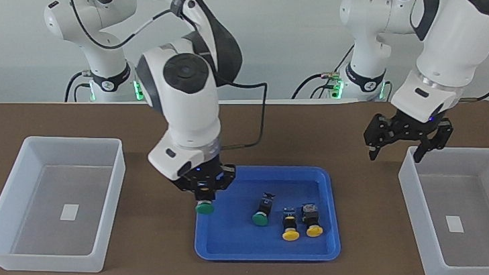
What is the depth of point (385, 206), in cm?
103.7
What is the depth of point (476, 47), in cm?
57.2
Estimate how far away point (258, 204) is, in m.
1.02
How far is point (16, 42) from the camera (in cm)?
175.7
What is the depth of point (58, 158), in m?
1.09
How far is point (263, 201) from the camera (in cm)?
100.3
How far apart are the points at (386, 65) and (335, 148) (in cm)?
33.8
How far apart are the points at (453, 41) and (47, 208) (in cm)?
92.5
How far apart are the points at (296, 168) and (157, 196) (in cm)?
36.4
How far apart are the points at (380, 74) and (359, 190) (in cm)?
44.7
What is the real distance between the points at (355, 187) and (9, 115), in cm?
100.0
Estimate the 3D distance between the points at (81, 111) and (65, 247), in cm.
45.1
